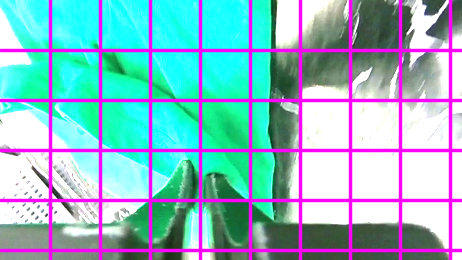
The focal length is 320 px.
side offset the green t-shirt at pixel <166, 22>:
0.5 inches left
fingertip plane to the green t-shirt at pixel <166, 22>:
1.7 inches
